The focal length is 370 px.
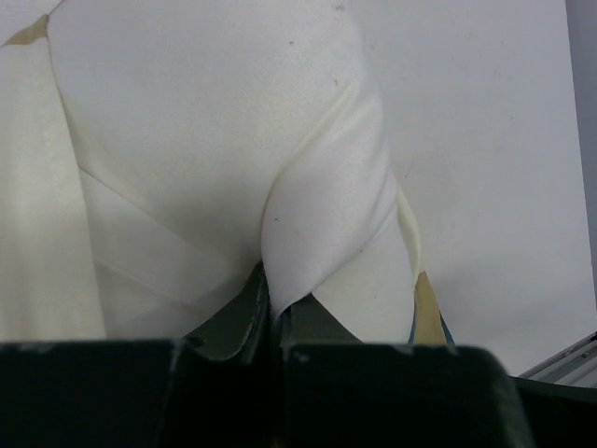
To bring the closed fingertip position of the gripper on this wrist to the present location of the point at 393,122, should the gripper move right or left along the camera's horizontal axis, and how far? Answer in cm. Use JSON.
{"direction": "right", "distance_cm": 11.3}

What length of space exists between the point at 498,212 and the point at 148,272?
44.9cm

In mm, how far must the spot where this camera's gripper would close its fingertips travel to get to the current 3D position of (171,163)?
65

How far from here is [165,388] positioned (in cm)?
3.3

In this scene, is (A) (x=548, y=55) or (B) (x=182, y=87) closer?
(B) (x=182, y=87)

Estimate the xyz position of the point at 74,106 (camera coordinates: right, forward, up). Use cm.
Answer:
(-9.2, 15.4, 5.1)

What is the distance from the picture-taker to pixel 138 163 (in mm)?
158

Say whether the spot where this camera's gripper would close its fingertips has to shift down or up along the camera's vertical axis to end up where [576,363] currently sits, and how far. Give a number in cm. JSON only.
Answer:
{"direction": "down", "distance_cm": 19.4}

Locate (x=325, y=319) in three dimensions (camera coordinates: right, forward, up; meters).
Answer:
(0.008, 0.088, -0.022)

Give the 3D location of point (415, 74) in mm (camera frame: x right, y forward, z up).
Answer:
(138, 407, 172)

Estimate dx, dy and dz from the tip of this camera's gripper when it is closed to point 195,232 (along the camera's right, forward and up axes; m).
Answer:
(-0.040, 0.022, 0.015)

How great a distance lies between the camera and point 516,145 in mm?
489

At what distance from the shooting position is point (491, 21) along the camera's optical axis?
0.470 metres

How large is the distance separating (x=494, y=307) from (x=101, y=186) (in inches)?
18.62

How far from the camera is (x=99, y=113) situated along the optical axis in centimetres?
15.3

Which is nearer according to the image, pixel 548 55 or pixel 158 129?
pixel 158 129

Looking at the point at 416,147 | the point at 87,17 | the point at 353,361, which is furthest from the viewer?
the point at 416,147

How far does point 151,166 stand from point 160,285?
0.186ft

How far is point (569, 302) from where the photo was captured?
0.546 metres

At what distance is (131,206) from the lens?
0.168 metres

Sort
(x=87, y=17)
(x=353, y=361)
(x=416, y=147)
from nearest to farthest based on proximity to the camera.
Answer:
1. (x=353, y=361)
2. (x=87, y=17)
3. (x=416, y=147)

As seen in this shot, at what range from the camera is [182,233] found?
17.3cm

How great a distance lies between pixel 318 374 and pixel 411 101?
423 millimetres

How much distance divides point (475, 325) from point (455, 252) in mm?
96

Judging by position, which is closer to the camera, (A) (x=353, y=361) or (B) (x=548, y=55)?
(A) (x=353, y=361)

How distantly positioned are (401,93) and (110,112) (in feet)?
1.075

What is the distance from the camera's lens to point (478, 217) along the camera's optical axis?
1.479 ft
